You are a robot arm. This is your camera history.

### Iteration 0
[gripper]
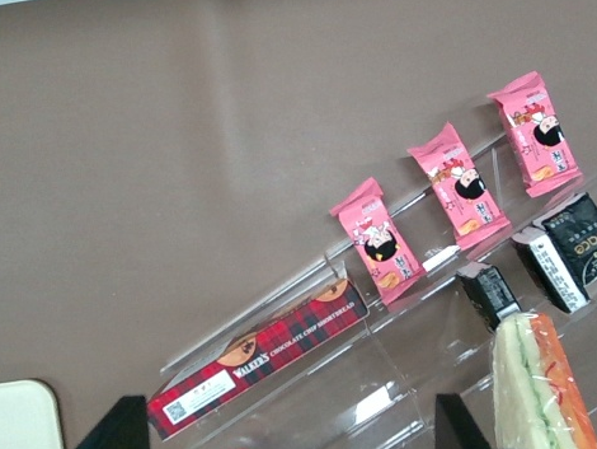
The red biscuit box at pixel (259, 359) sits 47.0cm from the camera.

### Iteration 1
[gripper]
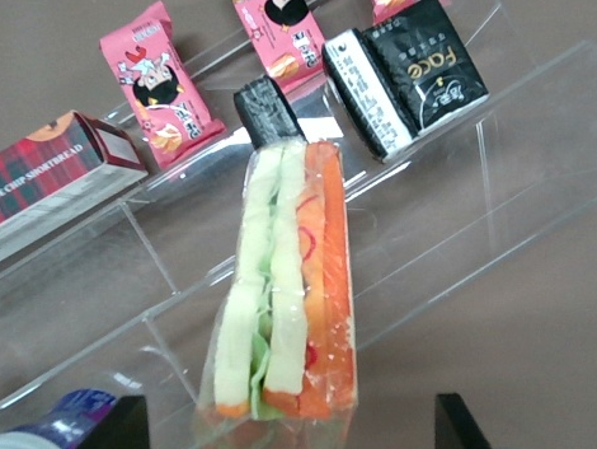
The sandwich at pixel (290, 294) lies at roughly 19.1cm from the camera.
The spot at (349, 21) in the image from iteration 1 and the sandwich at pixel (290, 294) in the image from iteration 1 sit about 30.6cm from each other.

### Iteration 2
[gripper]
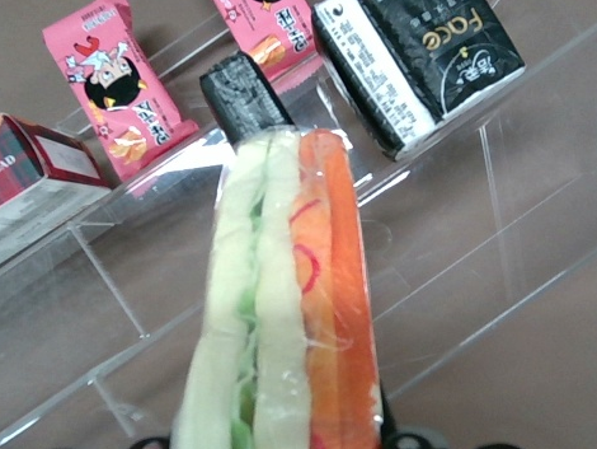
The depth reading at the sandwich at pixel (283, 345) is 12.3cm.

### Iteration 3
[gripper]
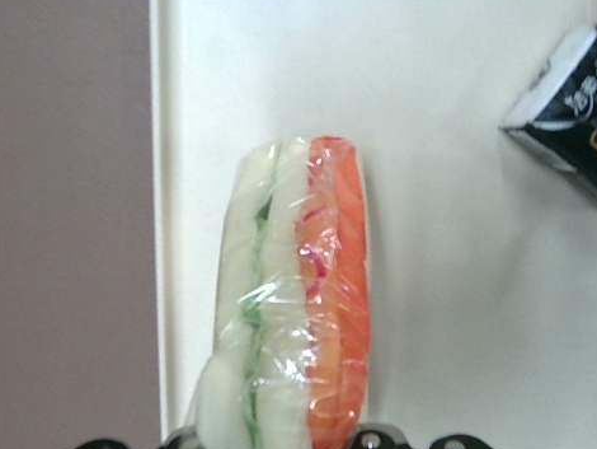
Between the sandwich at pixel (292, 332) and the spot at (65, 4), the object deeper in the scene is the spot at (65, 4).
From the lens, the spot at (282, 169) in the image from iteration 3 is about 14.3cm away.
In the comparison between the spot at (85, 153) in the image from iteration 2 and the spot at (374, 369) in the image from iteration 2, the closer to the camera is the spot at (374, 369) in the image from iteration 2.
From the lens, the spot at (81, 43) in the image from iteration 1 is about 43.6cm away.
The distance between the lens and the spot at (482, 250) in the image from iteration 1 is 40.6cm.
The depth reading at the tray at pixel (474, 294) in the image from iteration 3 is 24.3cm.
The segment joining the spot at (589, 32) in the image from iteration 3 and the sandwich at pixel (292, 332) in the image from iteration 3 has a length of 18.0cm.
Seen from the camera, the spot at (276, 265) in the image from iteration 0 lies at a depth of 58.0cm.
